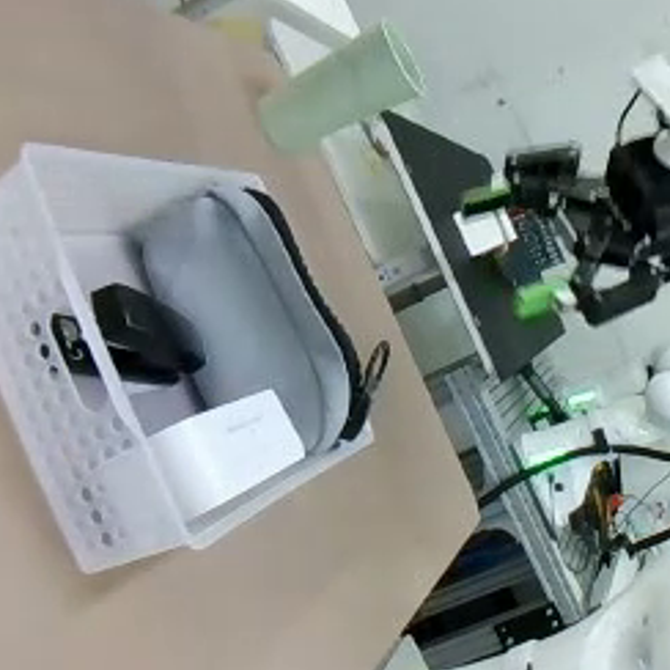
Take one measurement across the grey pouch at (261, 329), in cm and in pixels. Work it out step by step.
Actual size ≈ 19.3 cm
Endpoints: (169, 210), (345, 438)
Apparent size = sqrt((345 - 169)^2 + (438 - 210)^2) = 288 px
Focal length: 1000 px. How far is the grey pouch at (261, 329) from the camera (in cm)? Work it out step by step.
Depth = focal length * actual size / apparent size = 1000 * 19.3 / 288 = 67.0 cm
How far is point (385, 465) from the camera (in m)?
0.933
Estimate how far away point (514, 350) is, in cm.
223.2
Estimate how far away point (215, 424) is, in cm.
51.5
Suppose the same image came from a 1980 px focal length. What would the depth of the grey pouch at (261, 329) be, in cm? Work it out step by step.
Depth = focal length * actual size / apparent size = 1980 * 19.3 / 288 = 132.7 cm
